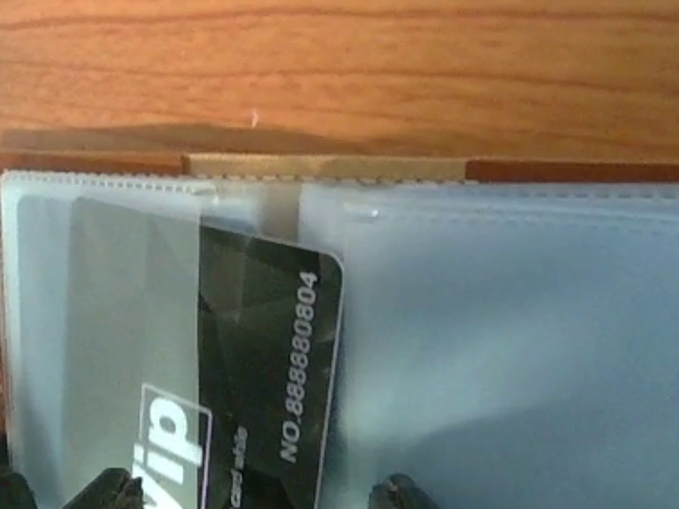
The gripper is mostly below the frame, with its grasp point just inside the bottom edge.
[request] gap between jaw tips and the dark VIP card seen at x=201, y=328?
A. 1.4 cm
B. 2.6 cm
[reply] B. 2.6 cm
